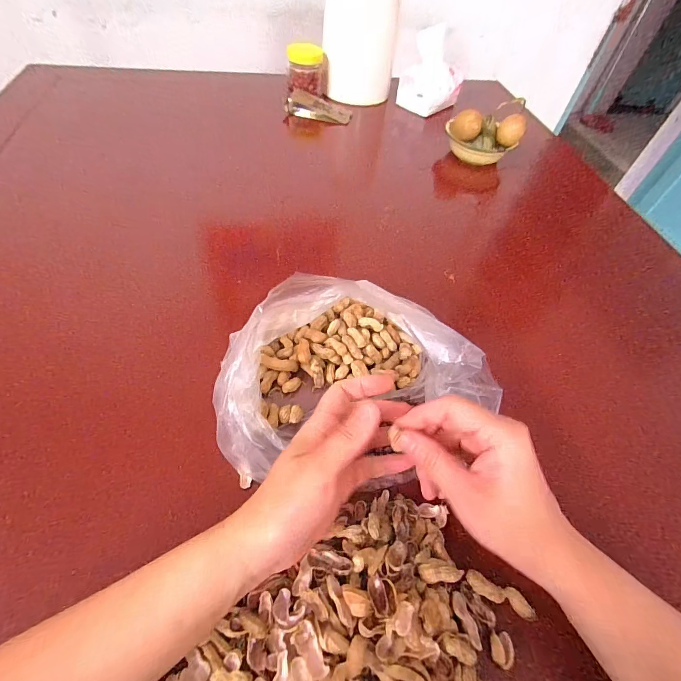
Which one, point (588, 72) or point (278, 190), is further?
point (588, 72)

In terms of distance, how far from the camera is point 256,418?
1.002 feet

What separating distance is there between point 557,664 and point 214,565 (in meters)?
0.39

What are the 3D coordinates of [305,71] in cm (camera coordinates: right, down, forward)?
(-7.3, -56.2, 72.9)

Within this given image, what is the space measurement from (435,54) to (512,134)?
0.28 m

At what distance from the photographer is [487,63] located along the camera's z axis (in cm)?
127.5

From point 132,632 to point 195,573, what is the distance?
3.8cm

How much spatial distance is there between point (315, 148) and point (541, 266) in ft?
1.99

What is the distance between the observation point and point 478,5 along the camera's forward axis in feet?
3.91

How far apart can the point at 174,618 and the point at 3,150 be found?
0.75m

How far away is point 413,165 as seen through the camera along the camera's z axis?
0.89 m

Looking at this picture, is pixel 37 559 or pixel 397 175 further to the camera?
pixel 397 175

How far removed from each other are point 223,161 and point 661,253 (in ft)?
3.09

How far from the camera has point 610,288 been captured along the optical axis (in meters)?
0.66

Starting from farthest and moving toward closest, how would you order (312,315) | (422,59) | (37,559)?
(422,59) → (37,559) → (312,315)

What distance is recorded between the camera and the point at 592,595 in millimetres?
204

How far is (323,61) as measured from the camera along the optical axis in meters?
0.74

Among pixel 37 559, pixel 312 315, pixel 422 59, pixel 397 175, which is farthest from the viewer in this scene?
pixel 397 175

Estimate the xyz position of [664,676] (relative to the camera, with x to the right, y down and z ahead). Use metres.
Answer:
(0.181, 0.187, 0.194)

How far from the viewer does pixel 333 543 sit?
26.5cm

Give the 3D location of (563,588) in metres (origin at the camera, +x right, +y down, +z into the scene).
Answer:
(0.133, 0.148, 0.208)

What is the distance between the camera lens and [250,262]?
3.034ft

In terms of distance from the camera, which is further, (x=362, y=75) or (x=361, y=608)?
(x=362, y=75)
